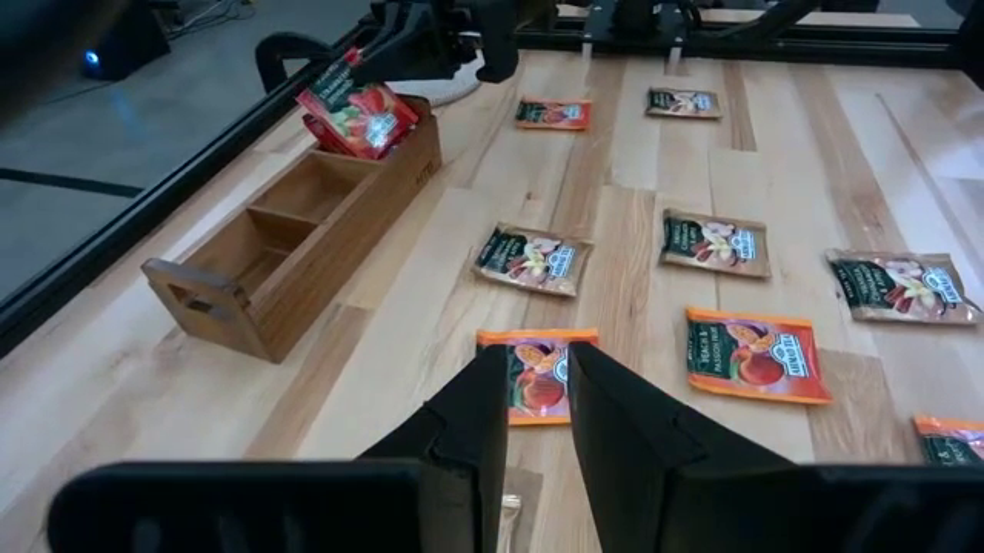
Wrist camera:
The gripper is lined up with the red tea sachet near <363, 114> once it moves 12 cm left and 5 cm up.
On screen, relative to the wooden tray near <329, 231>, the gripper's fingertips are lower.
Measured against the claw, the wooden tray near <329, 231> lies left.
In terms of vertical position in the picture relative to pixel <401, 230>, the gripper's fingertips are further down.
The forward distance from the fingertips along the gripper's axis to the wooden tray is 22 cm.
